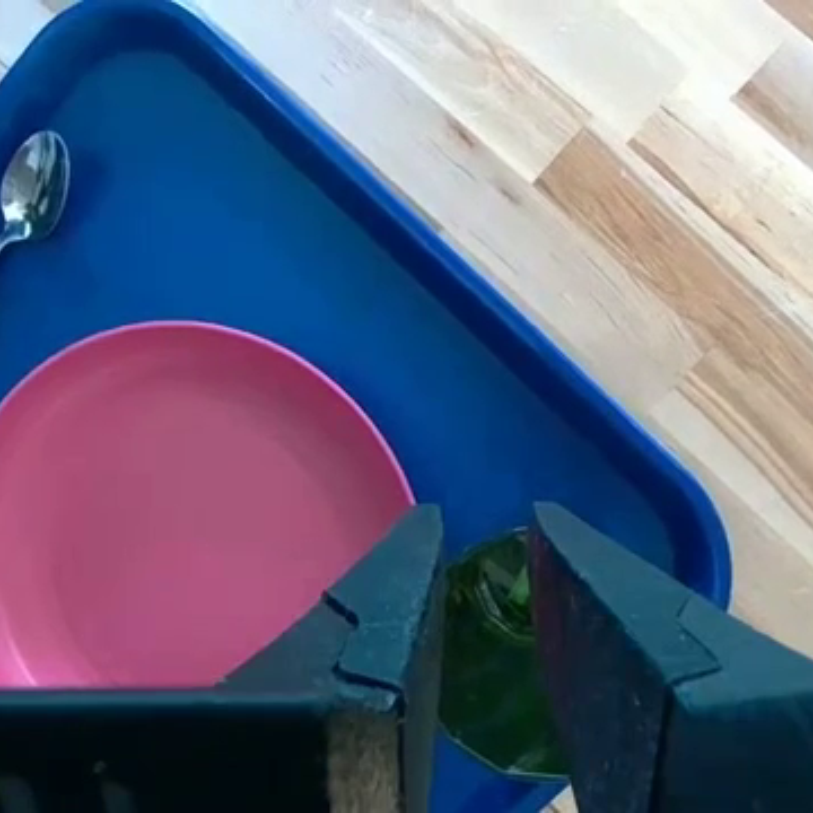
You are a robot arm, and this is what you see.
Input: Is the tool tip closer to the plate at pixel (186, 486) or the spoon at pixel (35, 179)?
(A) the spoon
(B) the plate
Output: B
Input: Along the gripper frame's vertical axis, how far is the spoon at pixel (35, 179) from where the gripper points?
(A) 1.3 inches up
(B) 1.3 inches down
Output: A
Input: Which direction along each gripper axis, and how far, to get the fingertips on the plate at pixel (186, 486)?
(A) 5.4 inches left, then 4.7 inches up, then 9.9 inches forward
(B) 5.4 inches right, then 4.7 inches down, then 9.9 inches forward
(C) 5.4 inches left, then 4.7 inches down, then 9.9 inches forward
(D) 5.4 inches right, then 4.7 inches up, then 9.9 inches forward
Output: C
